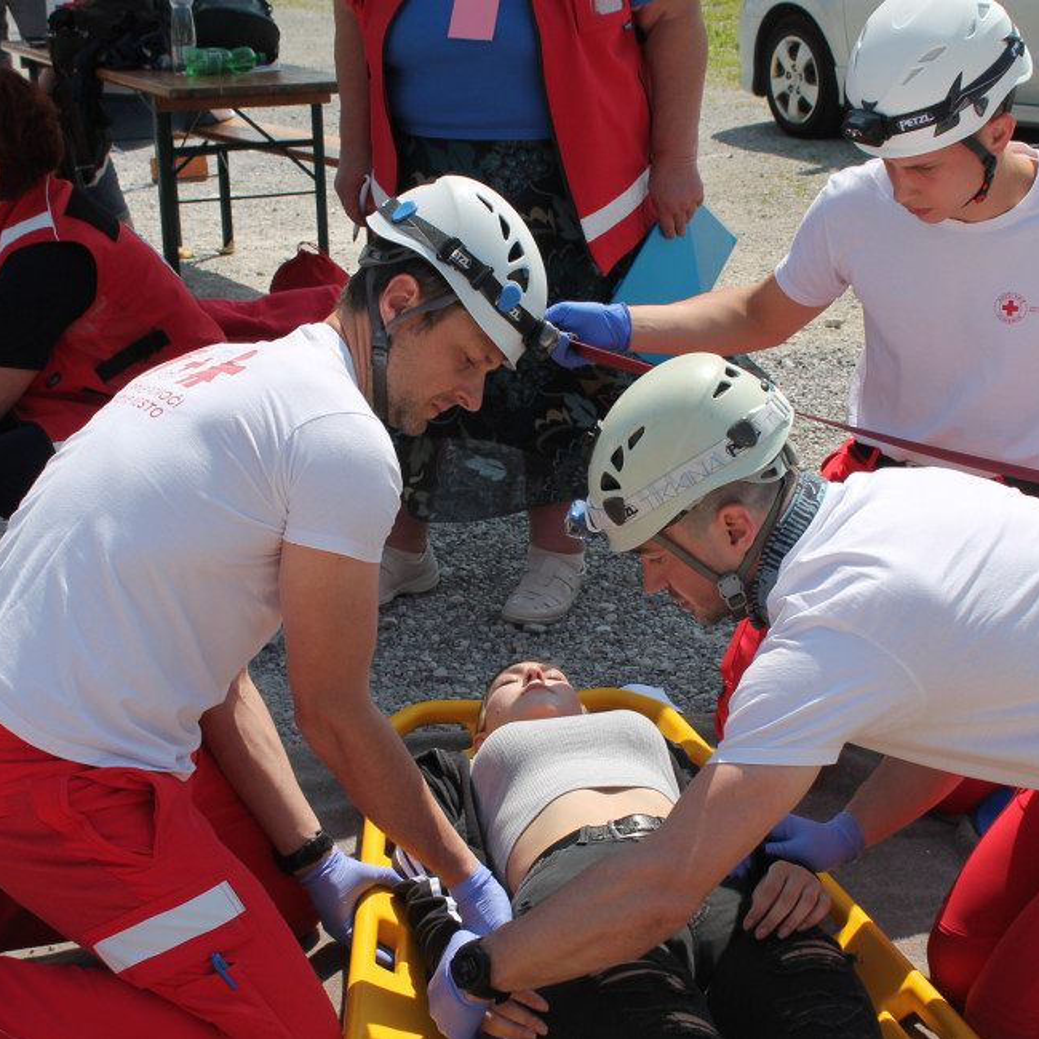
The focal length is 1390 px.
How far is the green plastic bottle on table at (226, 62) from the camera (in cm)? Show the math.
Edge pixels: (184, 61), (260, 60)
Physical size ≈ 40.5 cm
Size in the image = √((260 - 184)² + (61 - 60)²) = 76 px
Depth = focal length · physical size / size in the image = 1390 · 40.5 / 76 = 740.7 cm
